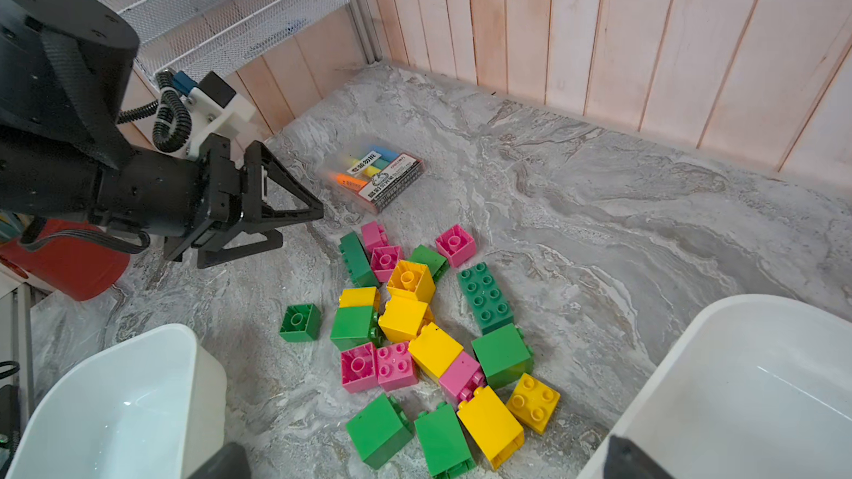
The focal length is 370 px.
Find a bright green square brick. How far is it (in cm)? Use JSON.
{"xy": [504, 356], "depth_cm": 29.2}
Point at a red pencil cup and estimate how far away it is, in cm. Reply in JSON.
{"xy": [75, 265], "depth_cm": 49.4}
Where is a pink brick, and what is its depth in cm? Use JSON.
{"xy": [358, 358], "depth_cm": 33.5}
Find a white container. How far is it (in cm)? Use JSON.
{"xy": [126, 424], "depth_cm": 37.6}
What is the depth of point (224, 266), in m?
0.491
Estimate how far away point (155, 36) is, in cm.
52.8
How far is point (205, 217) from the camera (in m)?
0.252
